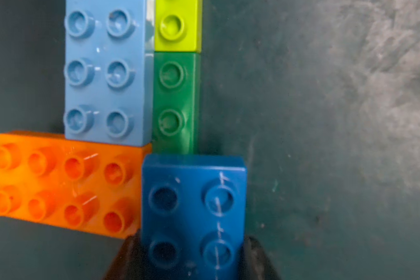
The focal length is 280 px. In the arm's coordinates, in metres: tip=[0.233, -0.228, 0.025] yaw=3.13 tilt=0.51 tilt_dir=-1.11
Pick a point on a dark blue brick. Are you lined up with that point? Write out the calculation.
Dark blue brick: pixel (193, 200)
Spot straight below the gripper: (195, 257)
Gap right in the image ≈ 0.004 m
Gap up in the image ≈ 0.025 m
Image right, in the arm's axes = (cos(yaw), sin(yaw)) = (cos(3.13), sin(3.13)) = (-1.000, 0.012)
Image up, in the arm's axes = (-sin(yaw), cos(yaw)) = (-0.012, -1.000)
Move = gap right × image right + gap up × image up = 0.004 × (-1.000, 0.012) + 0.025 × (-0.012, -1.000) = (-0.004, -0.025) m
Target = tip + move = (0.233, -0.228) + (-0.004, -0.025) = (0.229, -0.253) m
Length of the move = √((-0.004)² + (-0.025)²) = 0.025 m
Lined up (within 0.02 m)? 0.025 ≥ 0.02, so no
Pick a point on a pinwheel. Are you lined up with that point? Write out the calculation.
Pinwheel: pixel (107, 45)
Spot straight below the gripper: (195, 257)
Gap right in the image ≈ -0.027 m
Gap up in the image ≈ 0.068 m
Image right, in the arm's axes = (cos(yaw), sin(yaw)) = (cos(3.13), sin(3.13)) = (-1.000, 0.012)
Image up, in the arm's axes = (-sin(yaw), cos(yaw)) = (-0.012, -1.000)
Move = gap right × image right + gap up × image up = -0.027 × (-1.000, 0.012) + 0.068 × (-0.012, -1.000) = (0.026, -0.068) m
Target = tip + move = (0.233, -0.228) + (0.026, -0.068) = (0.259, -0.296) m
Length of the move = √(0.026² + (-0.068)²) = 0.073 m
Lined up (within 0.02 m)? 0.073 ≥ 0.02, so no
